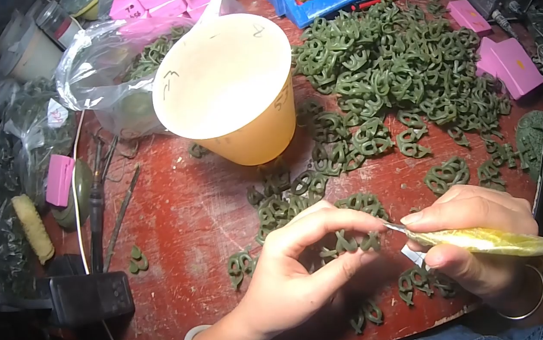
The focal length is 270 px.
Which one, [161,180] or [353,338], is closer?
[353,338]

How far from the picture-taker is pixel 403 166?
26.0cm

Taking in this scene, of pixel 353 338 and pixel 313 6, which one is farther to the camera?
pixel 313 6

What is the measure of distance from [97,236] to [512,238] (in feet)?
1.420

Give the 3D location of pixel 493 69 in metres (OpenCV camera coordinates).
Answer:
(0.273, -0.133, 0.229)

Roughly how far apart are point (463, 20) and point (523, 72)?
121 millimetres

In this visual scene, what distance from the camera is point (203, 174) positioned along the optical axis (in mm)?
306

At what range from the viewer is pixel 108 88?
0.234 m

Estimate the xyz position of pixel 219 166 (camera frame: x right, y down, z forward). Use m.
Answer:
(-0.060, -0.004, 0.304)

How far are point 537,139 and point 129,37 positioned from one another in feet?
1.791

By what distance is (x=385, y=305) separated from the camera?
0.231 metres

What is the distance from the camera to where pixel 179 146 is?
322mm

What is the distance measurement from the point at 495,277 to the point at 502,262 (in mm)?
11

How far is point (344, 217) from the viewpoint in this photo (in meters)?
0.180

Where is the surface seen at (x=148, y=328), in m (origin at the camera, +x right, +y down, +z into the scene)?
(-0.171, 0.203, 0.277)

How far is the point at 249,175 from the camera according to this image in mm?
294

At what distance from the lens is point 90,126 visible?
378mm

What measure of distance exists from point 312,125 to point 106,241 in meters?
0.322

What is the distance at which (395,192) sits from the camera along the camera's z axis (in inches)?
10.07

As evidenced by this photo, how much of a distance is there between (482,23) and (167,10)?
452 mm
